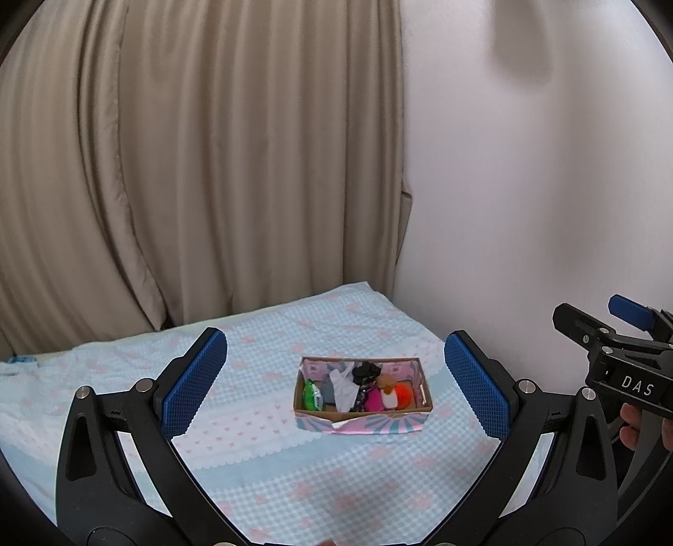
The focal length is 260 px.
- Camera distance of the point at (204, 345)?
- 9.0 cm.
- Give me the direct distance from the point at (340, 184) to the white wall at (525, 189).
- 66.6 cm.
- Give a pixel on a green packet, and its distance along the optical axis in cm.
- (312, 395), 56.0 cm
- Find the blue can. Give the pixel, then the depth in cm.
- There isn't a blue can in this view.
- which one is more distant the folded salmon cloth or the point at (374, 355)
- I don't see a folded salmon cloth.
